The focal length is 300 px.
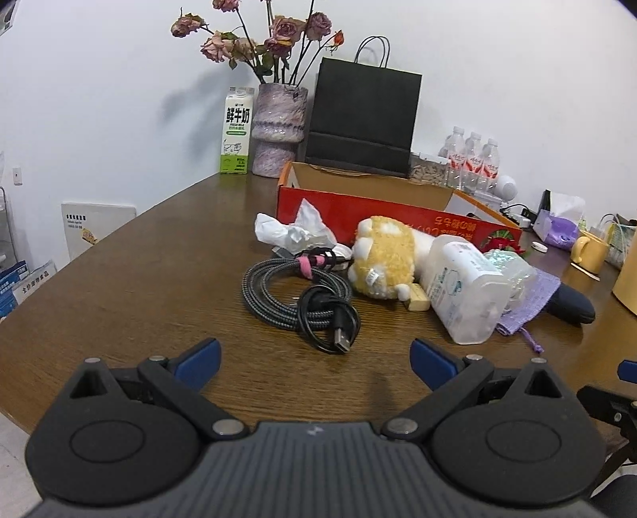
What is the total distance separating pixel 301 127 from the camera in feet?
2.25

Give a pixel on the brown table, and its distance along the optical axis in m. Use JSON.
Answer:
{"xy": [120, 278], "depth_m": 0.240}

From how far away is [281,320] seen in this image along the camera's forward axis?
0.21m

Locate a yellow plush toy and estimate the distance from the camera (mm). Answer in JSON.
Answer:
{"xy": [384, 256], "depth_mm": 242}

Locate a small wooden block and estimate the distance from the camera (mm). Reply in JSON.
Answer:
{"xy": [418, 301], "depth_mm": 254}

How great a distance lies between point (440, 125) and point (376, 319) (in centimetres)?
74.1

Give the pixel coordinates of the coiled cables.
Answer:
(297,295)

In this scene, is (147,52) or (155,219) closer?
(155,219)

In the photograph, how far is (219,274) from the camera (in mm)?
273

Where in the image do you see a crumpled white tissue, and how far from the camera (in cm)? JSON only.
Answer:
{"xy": [295, 230], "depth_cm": 28.7}

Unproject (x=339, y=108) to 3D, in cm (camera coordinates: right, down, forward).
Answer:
(5.5, -38.1, 64.6)

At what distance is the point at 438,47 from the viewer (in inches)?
24.81

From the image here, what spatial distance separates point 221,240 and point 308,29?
1.727 feet

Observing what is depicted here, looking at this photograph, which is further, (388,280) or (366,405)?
(388,280)

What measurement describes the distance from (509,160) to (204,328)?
972mm

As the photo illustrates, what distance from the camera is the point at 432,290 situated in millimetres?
256

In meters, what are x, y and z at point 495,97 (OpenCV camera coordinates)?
(0.546, -0.516, 0.676)

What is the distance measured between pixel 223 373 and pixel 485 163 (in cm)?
87.5

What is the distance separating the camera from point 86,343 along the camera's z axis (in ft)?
0.53

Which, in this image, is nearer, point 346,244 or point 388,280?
point 388,280

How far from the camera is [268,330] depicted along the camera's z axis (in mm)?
213

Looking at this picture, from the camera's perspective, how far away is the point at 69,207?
876 millimetres
